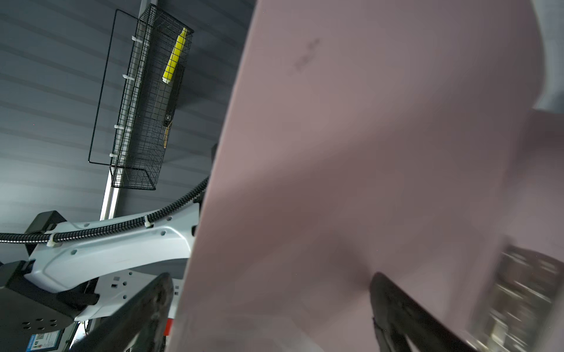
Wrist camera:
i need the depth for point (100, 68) I'd say 19.3 inches.
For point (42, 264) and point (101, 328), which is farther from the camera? The farther one is point (42, 264).
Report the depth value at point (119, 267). The depth is 9.6 inches.
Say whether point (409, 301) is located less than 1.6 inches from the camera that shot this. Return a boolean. false
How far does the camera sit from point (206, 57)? That's 23.4 inches.
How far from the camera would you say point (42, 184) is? The depth is 19.6 inches.
